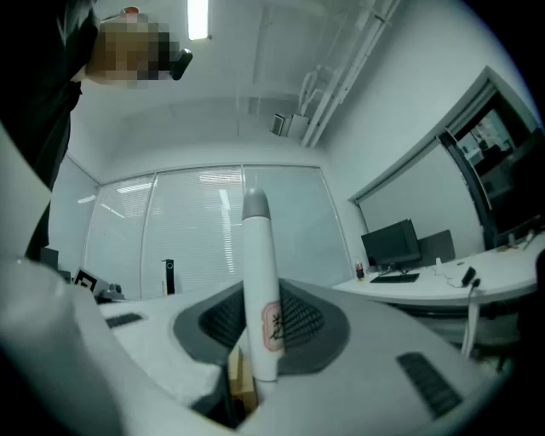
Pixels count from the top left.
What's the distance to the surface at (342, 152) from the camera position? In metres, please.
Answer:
approximately 1.57 metres
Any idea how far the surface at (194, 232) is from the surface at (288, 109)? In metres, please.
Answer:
approximately 2.45 metres
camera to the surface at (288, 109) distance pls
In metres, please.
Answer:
approximately 1.87 metres
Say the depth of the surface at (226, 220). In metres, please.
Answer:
approximately 1.27 metres
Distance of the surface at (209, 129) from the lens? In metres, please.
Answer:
approximately 1.68 metres
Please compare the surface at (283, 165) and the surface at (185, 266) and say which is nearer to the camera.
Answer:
the surface at (185, 266)
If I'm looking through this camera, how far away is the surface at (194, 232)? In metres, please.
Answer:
approximately 1.17 metres
